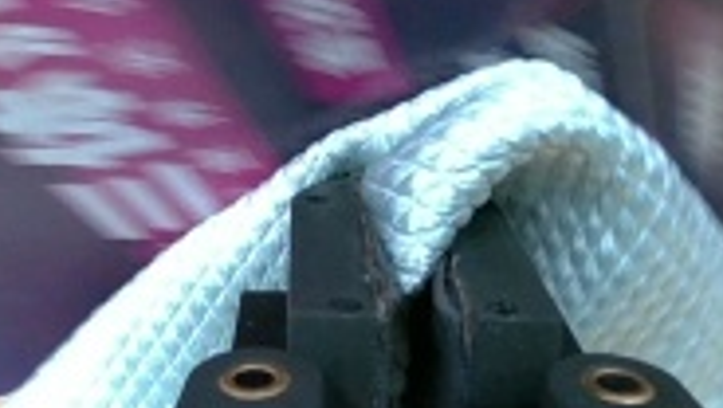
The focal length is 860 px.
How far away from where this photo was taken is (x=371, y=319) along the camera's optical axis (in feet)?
0.253

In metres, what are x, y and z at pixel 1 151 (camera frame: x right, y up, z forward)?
(-0.057, 0.008, 0.133)

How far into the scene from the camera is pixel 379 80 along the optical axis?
13.5 centimetres

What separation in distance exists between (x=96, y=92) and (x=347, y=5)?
0.132 feet

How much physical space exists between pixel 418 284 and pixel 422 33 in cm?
5.1

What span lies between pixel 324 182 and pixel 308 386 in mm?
39

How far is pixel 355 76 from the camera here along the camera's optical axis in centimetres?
13.4

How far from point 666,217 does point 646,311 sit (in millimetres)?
12

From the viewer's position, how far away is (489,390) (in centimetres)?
7.7

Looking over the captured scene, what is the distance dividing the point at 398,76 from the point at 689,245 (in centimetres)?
5.1

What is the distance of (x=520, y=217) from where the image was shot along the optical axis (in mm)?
102

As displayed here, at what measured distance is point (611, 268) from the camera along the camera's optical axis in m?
0.102

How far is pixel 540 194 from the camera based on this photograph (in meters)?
0.100

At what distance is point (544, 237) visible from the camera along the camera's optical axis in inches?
4.02

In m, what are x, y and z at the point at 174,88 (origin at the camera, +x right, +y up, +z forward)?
(-0.029, 0.018, 0.130)

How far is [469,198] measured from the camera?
0.093 m

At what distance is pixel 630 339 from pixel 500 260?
29mm

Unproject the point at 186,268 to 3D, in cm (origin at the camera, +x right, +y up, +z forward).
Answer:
(-2.1, -0.8, 10.2)
